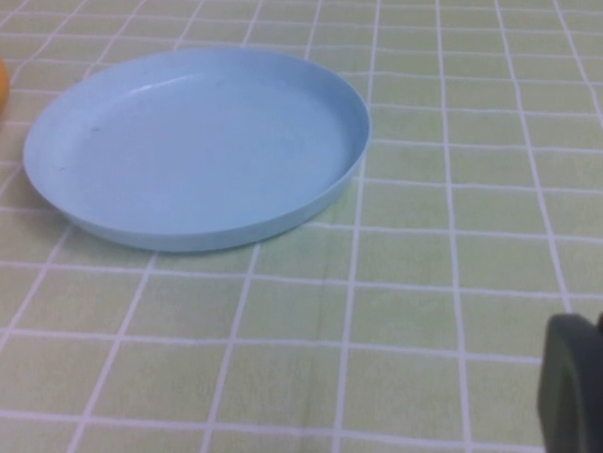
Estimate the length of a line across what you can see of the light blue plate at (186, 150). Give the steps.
Real size ≈ 17.8 cm
Edge pixels: (24, 156), (368, 143)
Size in pixels = √((368 − 24)² + (156 − 143)²) = 344 px
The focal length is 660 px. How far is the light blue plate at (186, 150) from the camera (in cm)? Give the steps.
Distance from the camera = focal length × real size ÷ size in pixels = 660 × 17.8 ÷ 344 = 34.2 cm
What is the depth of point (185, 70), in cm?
42.4
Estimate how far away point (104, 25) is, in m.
0.489
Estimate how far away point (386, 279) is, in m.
0.308
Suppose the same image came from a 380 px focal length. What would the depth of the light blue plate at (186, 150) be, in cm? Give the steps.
Distance from the camera = focal length × real size ÷ size in pixels = 380 × 17.8 ÷ 344 = 19.7 cm
